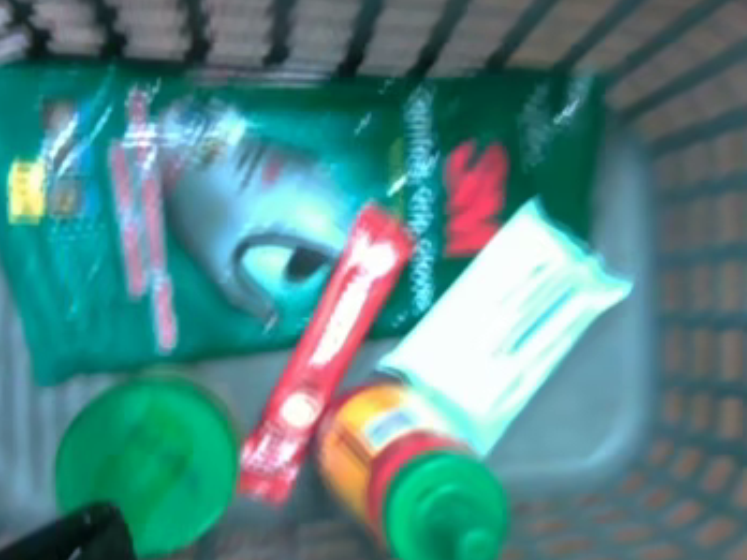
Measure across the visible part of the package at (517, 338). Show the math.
Physical size ≈ 7.0 cm
Opposite edges: (455, 282), (552, 369)
Size in the image = √((552 − 455)² + (369 − 282)²) = 130 px
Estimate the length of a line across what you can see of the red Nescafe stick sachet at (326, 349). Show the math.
Physical size ≈ 15.6 cm
Opposite edges: (253, 496), (393, 216)
Size in the image = √((393 − 253)² + (496 − 216)²) = 313 px
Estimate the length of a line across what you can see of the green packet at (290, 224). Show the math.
Physical size ≈ 12.3 cm
Opposite edges: (290, 86), (290, 344)
Size in the image = 344 − 86 = 258 px
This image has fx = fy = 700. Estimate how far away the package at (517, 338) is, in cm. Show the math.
Depth = focal length × physical size / size in the image = 700 × 7.0 / 130 = 37.7 cm
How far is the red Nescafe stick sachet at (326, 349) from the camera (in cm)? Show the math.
Depth = focal length × physical size / size in the image = 700 × 15.6 / 313 = 34.9 cm
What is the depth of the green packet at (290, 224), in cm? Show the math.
Depth = focal length × physical size / size in the image = 700 × 12.3 / 258 = 33.4 cm
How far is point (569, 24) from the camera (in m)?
0.316
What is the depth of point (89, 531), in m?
0.086
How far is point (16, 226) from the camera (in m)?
0.289
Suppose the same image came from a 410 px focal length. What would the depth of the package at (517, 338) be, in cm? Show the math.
Depth = focal length × physical size / size in the image = 410 × 7.0 / 130 = 22.1 cm
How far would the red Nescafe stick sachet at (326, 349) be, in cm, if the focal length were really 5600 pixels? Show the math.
Depth = focal length × physical size / size in the image = 5600 × 15.6 / 313 = 279.1 cm
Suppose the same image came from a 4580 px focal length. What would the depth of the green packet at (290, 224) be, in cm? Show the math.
Depth = focal length × physical size / size in the image = 4580 × 12.3 / 258 = 218.3 cm
